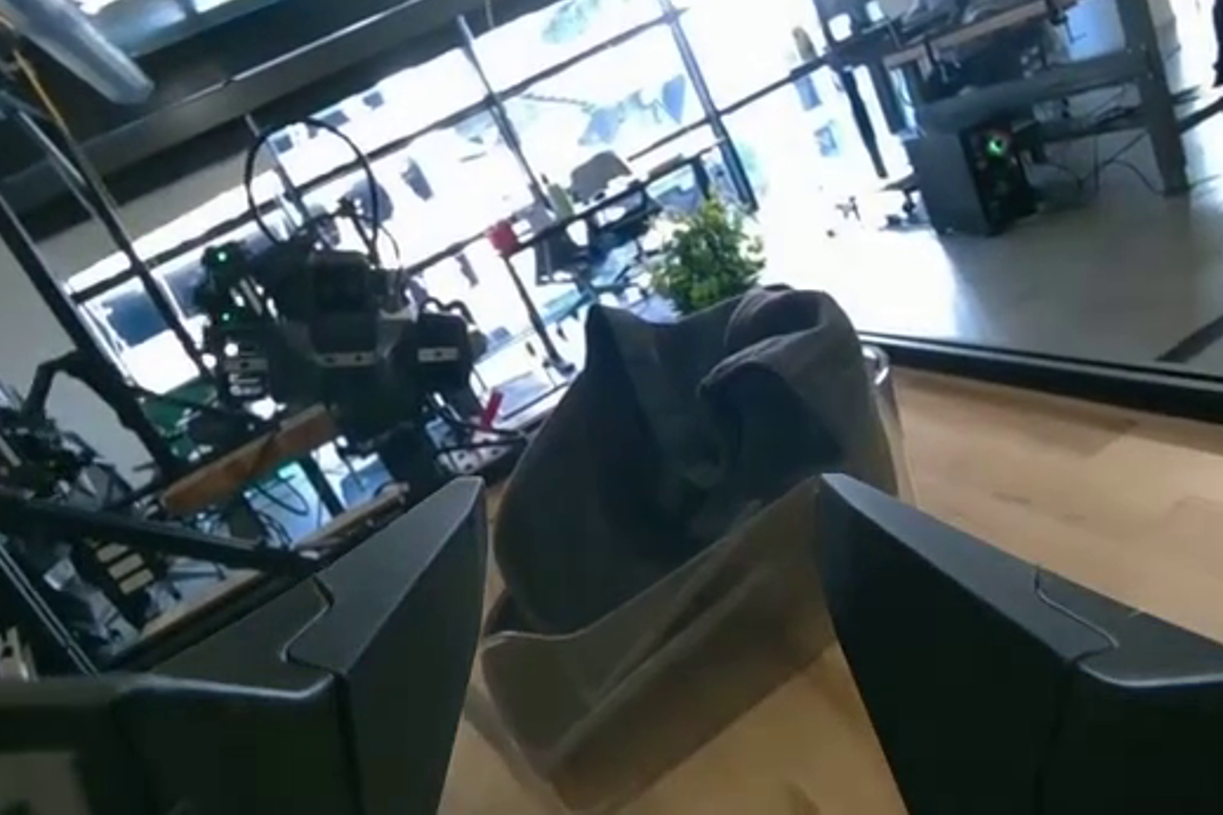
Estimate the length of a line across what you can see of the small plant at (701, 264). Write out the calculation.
Actual span ≈ 10.2 cm
Endpoints: (663, 296), (746, 229)
Apparent span = √((746 − 663)² + (296 − 229)²) = 107 px
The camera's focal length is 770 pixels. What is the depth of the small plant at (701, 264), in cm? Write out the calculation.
Depth = focal length × actual span / apparent span = 770 × 10.2 / 107 = 73.4 cm
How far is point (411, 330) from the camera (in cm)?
60.7
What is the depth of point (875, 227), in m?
4.393
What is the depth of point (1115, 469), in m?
0.379
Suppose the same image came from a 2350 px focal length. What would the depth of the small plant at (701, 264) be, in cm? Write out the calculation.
Depth = focal length × actual span / apparent span = 2350 × 10.2 / 107 = 224.0 cm
